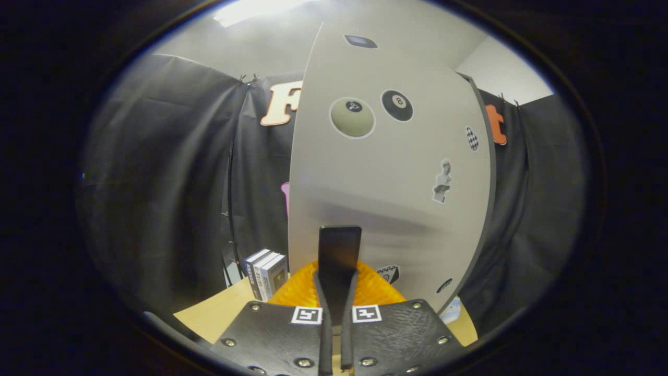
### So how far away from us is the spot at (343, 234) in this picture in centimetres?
13.4 cm

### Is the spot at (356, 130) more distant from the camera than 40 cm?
no

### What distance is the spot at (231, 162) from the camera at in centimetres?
67.0 cm

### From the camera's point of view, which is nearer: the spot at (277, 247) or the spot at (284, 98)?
the spot at (284, 98)

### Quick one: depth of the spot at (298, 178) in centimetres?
15.2 cm

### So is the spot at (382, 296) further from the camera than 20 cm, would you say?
no

